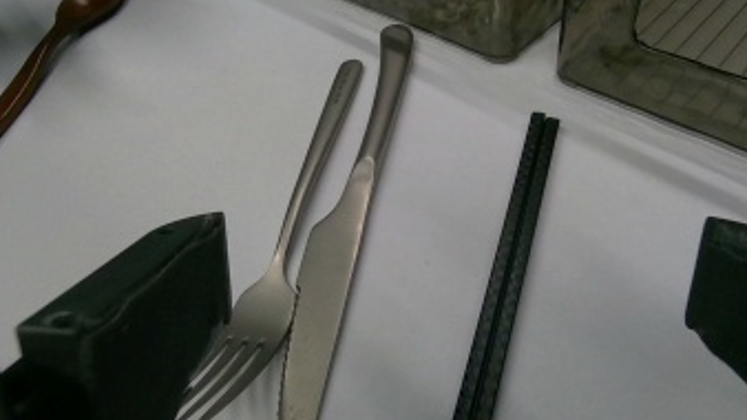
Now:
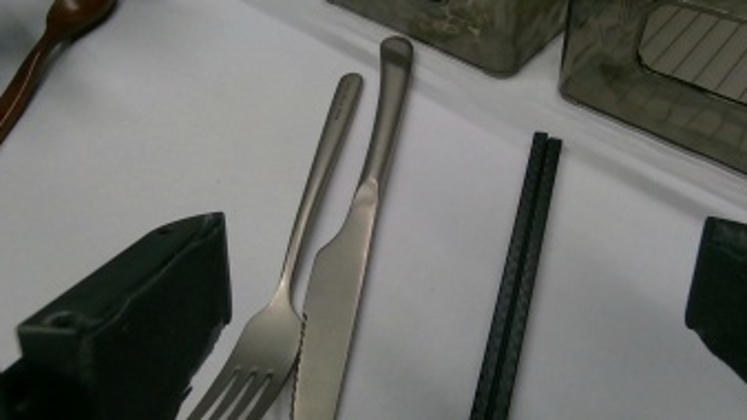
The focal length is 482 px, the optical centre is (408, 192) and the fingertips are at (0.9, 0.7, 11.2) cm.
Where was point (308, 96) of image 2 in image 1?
[308, 81]
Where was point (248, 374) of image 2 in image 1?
[240, 343]
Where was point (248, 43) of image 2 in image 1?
[252, 33]
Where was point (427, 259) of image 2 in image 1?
[422, 234]
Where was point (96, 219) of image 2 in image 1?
[97, 199]
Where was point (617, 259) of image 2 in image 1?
[613, 234]
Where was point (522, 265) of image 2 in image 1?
[517, 239]
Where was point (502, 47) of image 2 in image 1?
[501, 33]
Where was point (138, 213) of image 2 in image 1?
[138, 192]
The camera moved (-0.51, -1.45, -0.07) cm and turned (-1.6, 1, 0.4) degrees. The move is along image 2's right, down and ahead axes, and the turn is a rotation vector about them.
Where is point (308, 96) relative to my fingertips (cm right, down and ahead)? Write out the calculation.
Same point in image 1: (308, 81)
Lens distortion: small
With the camera's turn undone = (308, 81) rotated by (1.6, -1, -0.4) degrees = (298, 67)
Disparity in y = 67 - 96 = -29 px
Pixels from centre = 67 - 192 = -125 px
Depth = (focal length * move down - pixels from centre * move ahead) / disparity = (482 * (-1.45) - (-125) * (-0.07)) / (-29) = (-698.9 - 8.75) / (-29) = -707.65 / (-29) = 24.4 cm
Right of the camera = (x - centre x) * depth / focal length = (308 - 408) * 24.4 / 482 = -5.1 cm
Down from the camera = (y - centre y) * depth / focal length = (96 - 192) * 24.4 / 482 = -4.9 cm
From the fingertips = (right, down, depth) - fingertips = (-5.1, -4.9, 24.4) - (0.9, 0.7, 11.2) = (-6.0, -5.6, 13.2) cm
If I closed now, would that point be between the fingertips? no
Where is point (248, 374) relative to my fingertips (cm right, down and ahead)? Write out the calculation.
Same point in image 1: (240, 343)
Lens distortion: small
With the camera's turn undone = (240, 343) rotated by (1.6, -1, -0.4) degrees = (233, 330)
Disparity in y = 330 - 374 = -44 px
Pixels from centre = 330 - 192 = 138 px
Depth = (focal length * move down - pixels from centre * move ahead) / disparity = (482 * (-1.45) - 138 * (-0.07)) / (-44) = (-698.9 - (-9.66)) / (-44) = -689.24 / (-44) = 15.7 cm
Right of the camera = (x - centre x) * depth / focal length = (248 - 408) * 15.7 / 482 = -5.2 cm
Down from the camera = (y - centre y) * depth / focal length = (374 - 192) * 15.7 / 482 = 5.9 cm
From the fingertips = (right, down, depth) - fingertips = (-5.2, 5.9, 15.7) - (0.9, 0.7, 11.2) = (-6.1, 5.2, 4.5) cm
If I closed now, would that point be between the fingertips? no
